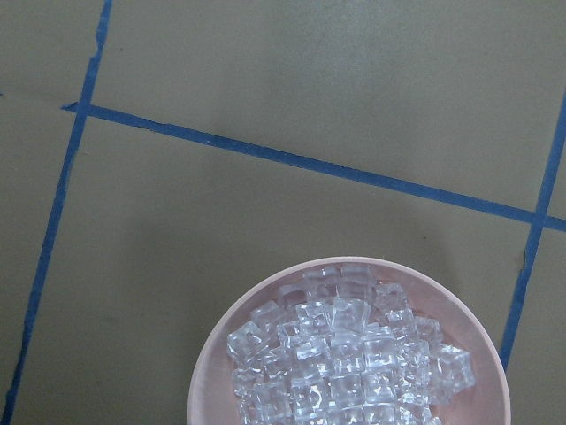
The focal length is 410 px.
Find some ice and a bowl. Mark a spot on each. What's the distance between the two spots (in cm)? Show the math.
Ice: pixel (347, 390), depth ≈ 29.3 cm
Bowl: pixel (484, 405), depth ≈ 27.5 cm
Gap in the image plane ≈ 9.0 cm
Depth gap = 29.3 - 27.5 = 1.8 cm
Distance = √(gap in the image plane² + depth gap²) = √(9.0² + 1.8²) = 9.2 cm
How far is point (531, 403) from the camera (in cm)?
34.9
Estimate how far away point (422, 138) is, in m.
0.35
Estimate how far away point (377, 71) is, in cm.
35.2
